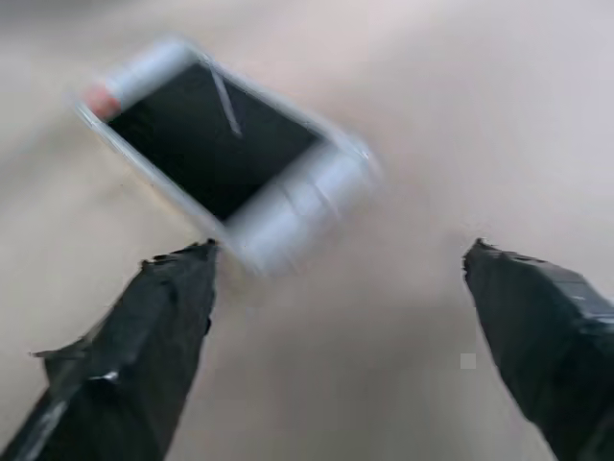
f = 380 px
Q1. Am I right that the spot at (151, 211) is closer to the camera than the spot at (149, 447), or not?
A1. nope

Q2. In the actual world, the spot at (151, 211) is how far from the spot at (212, 230) (inches)? Leave out the unit.
A2. 1.2

Q3. distance camera the spot at (212, 230)
Give it in inches. Leave out the unit.
A3. 4.6

